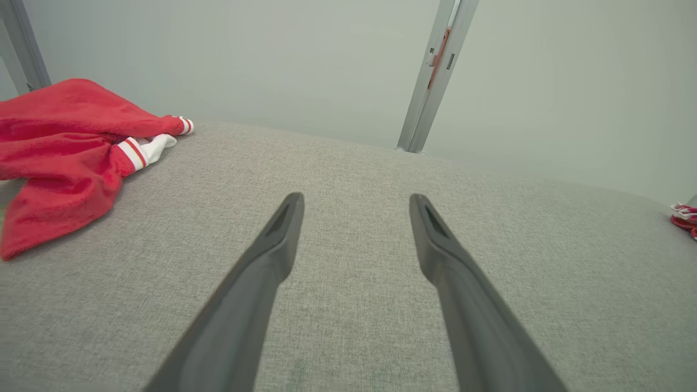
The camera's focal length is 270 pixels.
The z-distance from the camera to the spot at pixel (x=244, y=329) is 2.4 inches.
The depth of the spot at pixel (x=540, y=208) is 14.0 inches.
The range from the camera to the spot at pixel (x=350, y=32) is 23.8 inches.
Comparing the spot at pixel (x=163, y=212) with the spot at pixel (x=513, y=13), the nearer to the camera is the spot at pixel (x=163, y=212).
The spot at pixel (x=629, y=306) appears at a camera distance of 9.5 inches.
